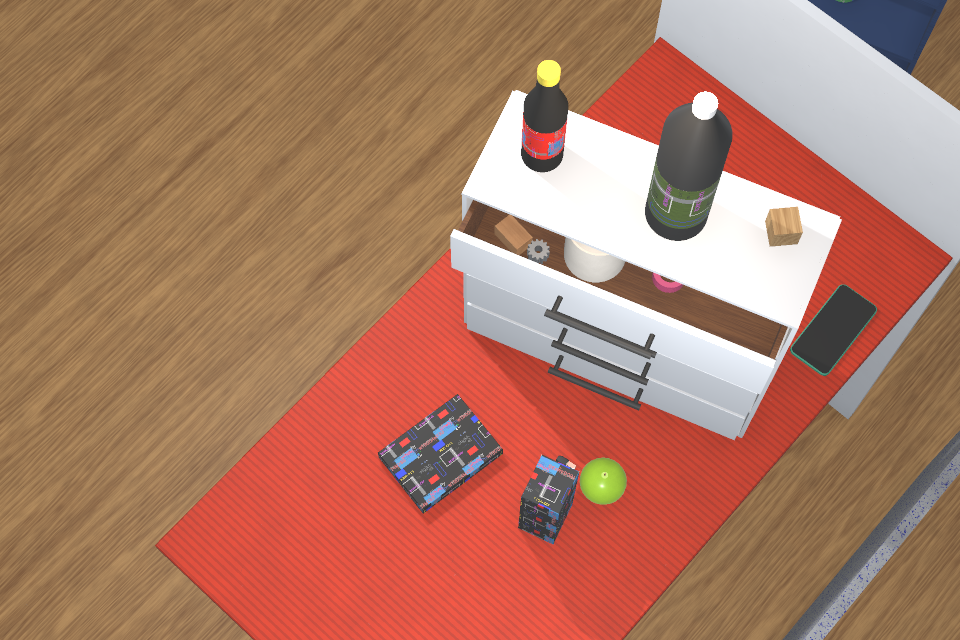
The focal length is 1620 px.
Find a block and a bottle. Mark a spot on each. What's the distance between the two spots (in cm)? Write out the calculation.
Block: at (783, 226), depth ≈ 220.0 cm
Bottle: at (688, 168), depth ≈ 203.3 cm
Difference across the image ≈ 16.4 cm
Depth difference = 220.0 - 203.3 = 16.7 cm
Distance = √(difference across the image² + depth difference²) = √(16.4² + 16.7²) = 23.4 cm
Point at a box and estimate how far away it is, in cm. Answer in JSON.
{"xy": [547, 499], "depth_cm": 241.5}
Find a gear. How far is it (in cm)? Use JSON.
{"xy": [540, 248], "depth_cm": 234.9}
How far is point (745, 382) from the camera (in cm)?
226.4
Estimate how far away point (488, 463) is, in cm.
262.5
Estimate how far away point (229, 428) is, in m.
3.574
